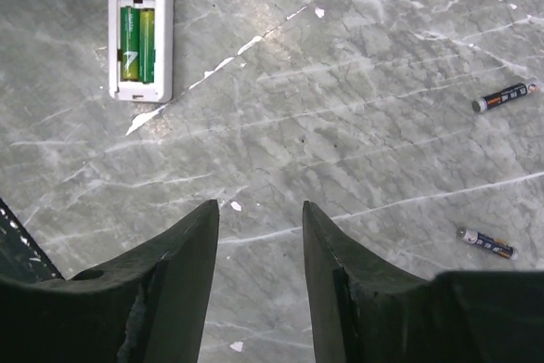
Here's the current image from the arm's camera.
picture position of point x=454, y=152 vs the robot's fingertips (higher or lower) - higher
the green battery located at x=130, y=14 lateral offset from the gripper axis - 3 inches to the left
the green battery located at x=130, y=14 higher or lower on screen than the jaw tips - higher
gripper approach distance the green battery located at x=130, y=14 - 5 inches
